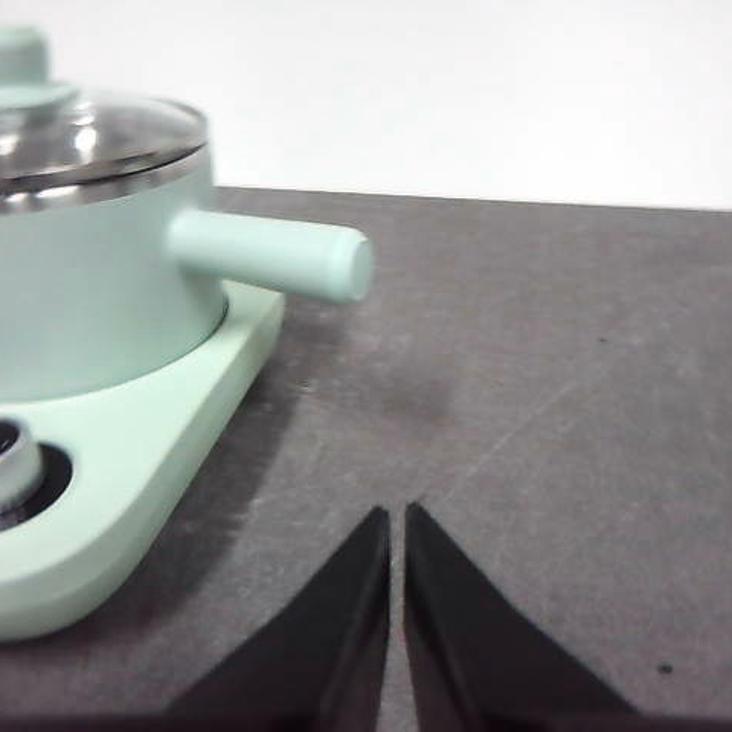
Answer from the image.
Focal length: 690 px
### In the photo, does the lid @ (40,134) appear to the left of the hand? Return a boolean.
true

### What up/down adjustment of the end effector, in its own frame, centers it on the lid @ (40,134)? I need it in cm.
up by 5.8 cm

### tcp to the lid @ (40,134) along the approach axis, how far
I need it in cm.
17.9 cm

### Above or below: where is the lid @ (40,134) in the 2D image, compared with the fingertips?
above

